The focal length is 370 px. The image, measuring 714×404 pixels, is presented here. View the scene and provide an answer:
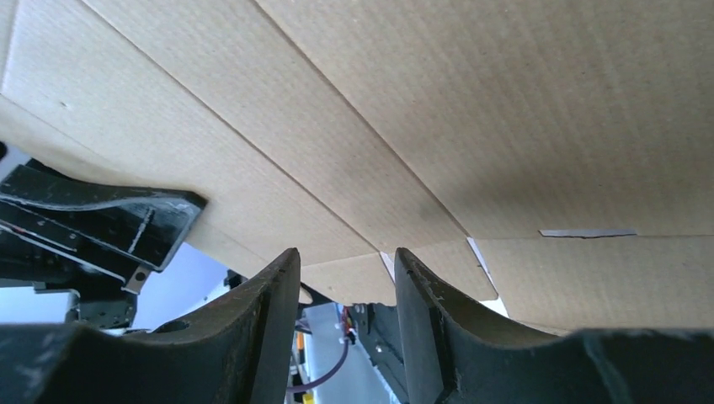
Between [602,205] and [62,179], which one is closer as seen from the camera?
[602,205]

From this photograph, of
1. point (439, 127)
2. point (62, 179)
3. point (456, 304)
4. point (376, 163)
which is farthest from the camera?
point (62, 179)

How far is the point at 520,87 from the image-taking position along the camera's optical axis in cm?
9.6

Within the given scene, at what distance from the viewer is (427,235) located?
6.53 inches

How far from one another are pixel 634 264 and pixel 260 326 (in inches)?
5.17

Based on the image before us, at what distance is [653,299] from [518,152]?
0.084 metres

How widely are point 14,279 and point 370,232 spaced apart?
0.985ft

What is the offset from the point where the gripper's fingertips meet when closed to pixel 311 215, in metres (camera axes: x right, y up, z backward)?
(-0.019, 0.015, -0.030)

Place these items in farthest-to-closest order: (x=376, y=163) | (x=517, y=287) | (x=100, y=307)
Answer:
(x=100, y=307), (x=517, y=287), (x=376, y=163)

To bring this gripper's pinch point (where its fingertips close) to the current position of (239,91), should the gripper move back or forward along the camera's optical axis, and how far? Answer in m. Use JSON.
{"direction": "back", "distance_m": 0.022}

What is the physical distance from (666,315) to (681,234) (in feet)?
0.139

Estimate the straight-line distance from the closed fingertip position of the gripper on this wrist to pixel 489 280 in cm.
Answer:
7.4

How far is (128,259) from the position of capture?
0.801ft

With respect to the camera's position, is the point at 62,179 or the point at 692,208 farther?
the point at 62,179

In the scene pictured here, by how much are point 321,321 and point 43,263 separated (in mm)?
496

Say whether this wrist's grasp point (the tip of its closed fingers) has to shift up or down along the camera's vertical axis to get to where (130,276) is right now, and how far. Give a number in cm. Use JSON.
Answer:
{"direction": "down", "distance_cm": 2.8}

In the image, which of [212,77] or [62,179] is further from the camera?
[62,179]

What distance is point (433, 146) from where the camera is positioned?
0.122 meters

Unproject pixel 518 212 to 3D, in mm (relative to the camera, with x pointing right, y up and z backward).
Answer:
(59, -3, -134)

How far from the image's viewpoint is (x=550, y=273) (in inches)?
6.05

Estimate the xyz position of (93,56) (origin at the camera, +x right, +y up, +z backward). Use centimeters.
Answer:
(-9.8, 5.5, -13.4)

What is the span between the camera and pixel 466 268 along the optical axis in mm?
174

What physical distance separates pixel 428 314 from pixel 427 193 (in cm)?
6.4

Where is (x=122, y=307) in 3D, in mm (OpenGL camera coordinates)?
(-223, -98, -342)

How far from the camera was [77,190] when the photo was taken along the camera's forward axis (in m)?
0.211

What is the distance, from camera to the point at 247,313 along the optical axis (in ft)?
0.266

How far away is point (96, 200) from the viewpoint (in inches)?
8.06
